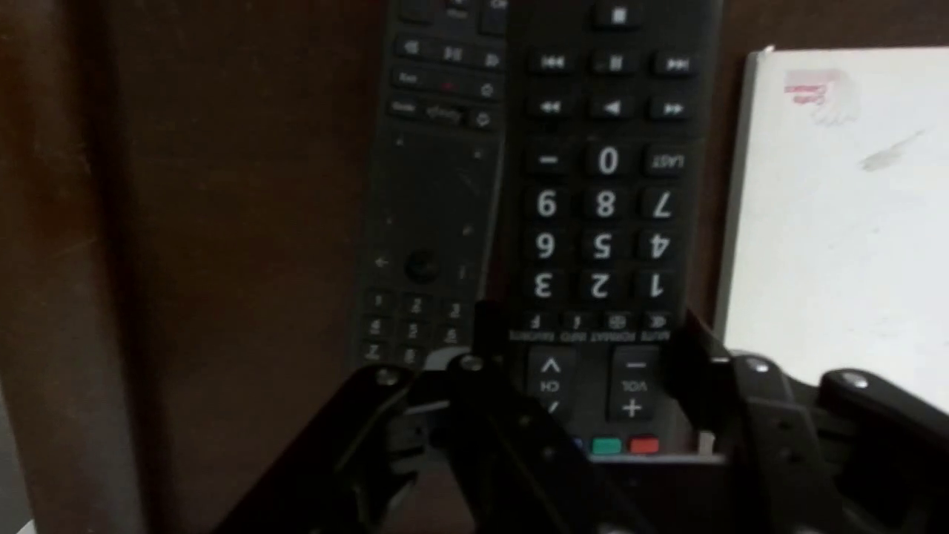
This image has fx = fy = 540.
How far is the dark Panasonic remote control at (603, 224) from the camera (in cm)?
13.9
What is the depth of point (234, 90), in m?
0.19
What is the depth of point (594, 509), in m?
0.07
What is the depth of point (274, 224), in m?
0.20
